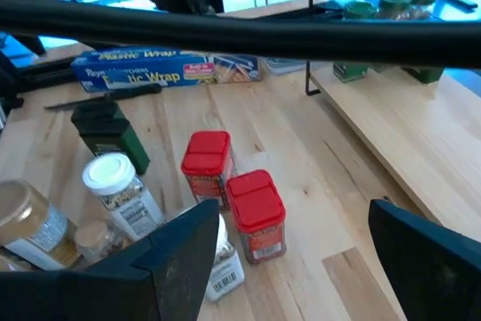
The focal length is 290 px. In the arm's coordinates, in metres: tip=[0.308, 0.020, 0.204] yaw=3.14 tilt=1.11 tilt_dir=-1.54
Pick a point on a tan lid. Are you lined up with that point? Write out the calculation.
Tan lid: pixel (12, 204)
Spot straight below the gripper: below the image
Offset right in the image ≈ -0.241 m
Offset up in the image ≈ 0.081 m
Image right, in the arm's axes = (cos(yaw), sin(yaw)) = (cos(3.14), sin(3.14)) = (-1.000, 0.002)
Image up, in the arm's axes = (-sin(yaw), cos(yaw)) = (-0.002, -1.000)
Move = offset right × image right + offset up × image up = -0.241 × (-1.000, 0.002) + 0.081 × (-0.002, -1.000) = (0.241, -0.081) m
Goal = tip + move = (0.308, 0.020) + (0.241, -0.081) = (0.549, -0.061) m
Length of the move = √(0.241² + (-0.081)²) = 0.254 m
Lined up (within 0.02 m)? 0.254 ≥ 0.02, so no
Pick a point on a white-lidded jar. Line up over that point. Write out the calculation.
White-lidded jar: pixel (111, 179)
Spot straight below the gripper: below the image
Offset right in the image ≈ -0.164 m
Offset up in the image ≈ 0.110 m
Image right, in the arm's axes = (cos(yaw), sin(yaw)) = (cos(3.14), sin(3.14)) = (-1.000, 0.002)
Image up, in the arm's axes = (-sin(yaw), cos(yaw)) = (-0.002, -1.000)
Move = offset right × image right + offset up × image up = -0.164 × (-1.000, 0.002) + 0.110 × (-0.002, -1.000) = (0.164, -0.110) m
Goal = tip + move = (0.308, 0.020) + (0.164, -0.110) = (0.472, -0.090) m
Length of the move = √(0.164² + (-0.110)²) = 0.197 m
Lined up to begin with (within 0.02 m)? 0.197 ≥ 0.02, so no
